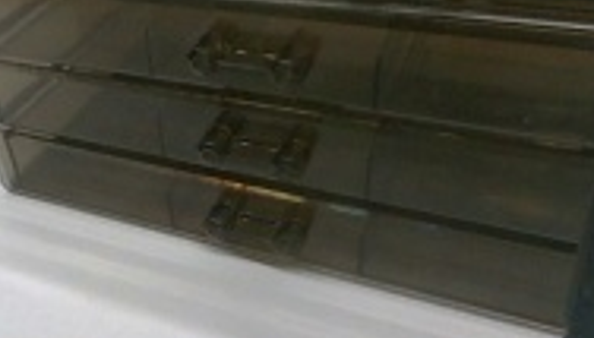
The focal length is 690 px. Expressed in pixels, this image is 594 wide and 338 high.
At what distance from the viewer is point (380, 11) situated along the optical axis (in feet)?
0.61

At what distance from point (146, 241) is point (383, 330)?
0.09m

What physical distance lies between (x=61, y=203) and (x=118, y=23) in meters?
0.10

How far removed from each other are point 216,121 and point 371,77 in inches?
2.13

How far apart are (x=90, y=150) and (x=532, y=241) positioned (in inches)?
5.85

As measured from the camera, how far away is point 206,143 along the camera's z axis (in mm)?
224

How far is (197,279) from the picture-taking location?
246 mm

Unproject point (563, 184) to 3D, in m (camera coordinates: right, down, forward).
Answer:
(0.069, 0.004, 0.201)

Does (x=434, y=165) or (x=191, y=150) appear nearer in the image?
(x=434, y=165)

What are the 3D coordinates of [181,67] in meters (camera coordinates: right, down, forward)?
(-0.037, -0.032, 0.214)

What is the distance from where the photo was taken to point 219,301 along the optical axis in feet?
0.78

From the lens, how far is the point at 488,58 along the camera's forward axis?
184 millimetres

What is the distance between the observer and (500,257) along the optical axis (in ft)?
0.73

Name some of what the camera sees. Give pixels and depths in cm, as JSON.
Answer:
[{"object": "lowest handle", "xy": [257, 216], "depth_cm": 24.2}]

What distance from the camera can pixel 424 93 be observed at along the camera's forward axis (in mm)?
196

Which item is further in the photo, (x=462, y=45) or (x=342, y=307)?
(x=342, y=307)

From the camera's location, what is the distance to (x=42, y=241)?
0.26m

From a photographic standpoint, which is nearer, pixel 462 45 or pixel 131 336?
pixel 462 45
